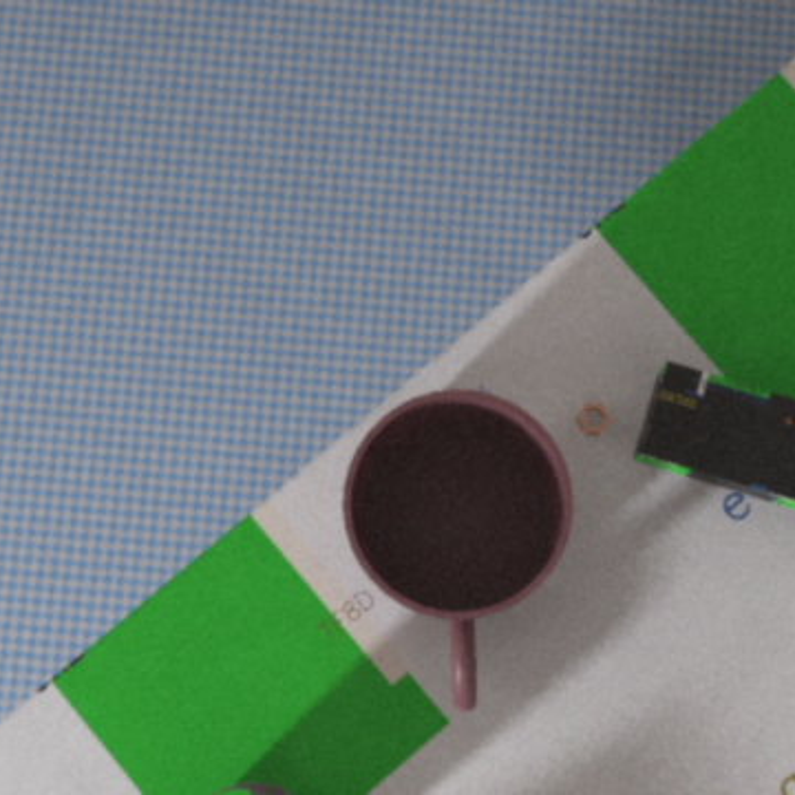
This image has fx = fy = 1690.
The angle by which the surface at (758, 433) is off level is 0 deg.
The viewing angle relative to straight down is 8 deg.
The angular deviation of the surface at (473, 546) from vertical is 90 deg.
